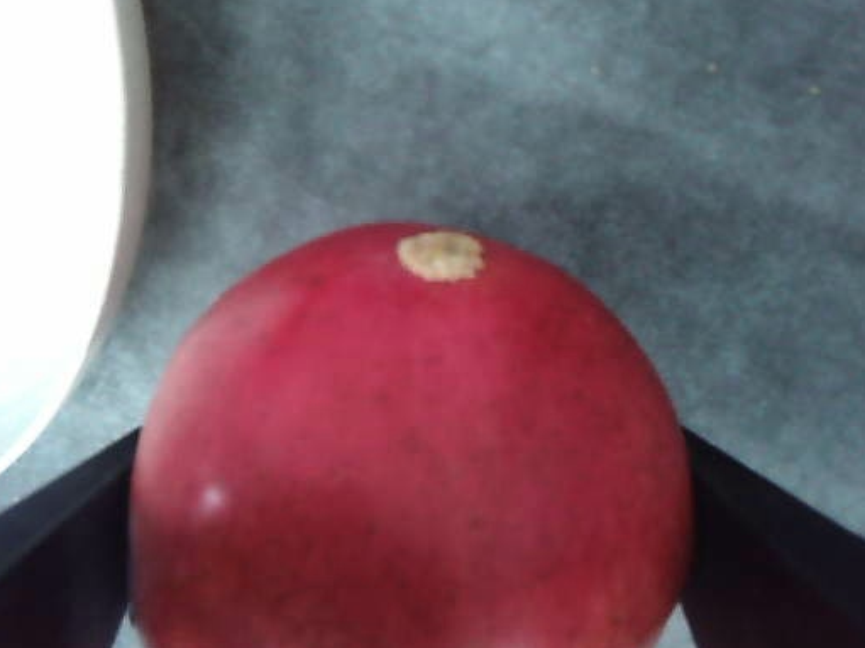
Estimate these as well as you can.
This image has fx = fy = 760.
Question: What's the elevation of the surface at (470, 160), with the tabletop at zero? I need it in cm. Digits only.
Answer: 0.0

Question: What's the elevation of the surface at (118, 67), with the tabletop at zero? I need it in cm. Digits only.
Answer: 3.0

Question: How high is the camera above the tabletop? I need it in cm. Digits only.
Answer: 13.7

